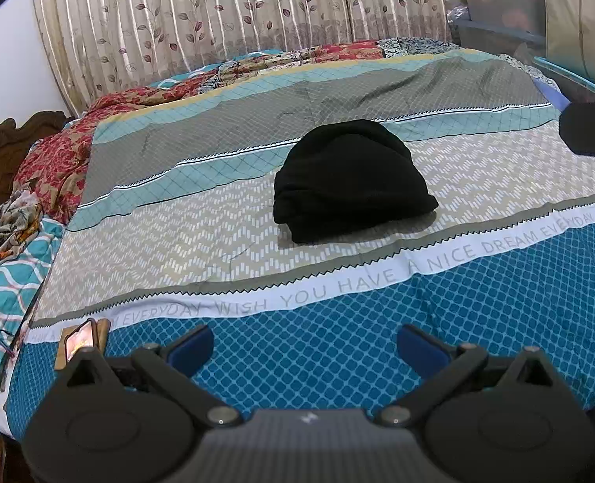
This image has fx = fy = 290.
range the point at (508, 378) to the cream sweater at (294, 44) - Not visible.
the point at (493, 331) vs the point at (142, 255) nearer camera - The point at (493, 331).
the bedspread at (223, 233) vs the point at (264, 10) closest - The bedspread at (223, 233).
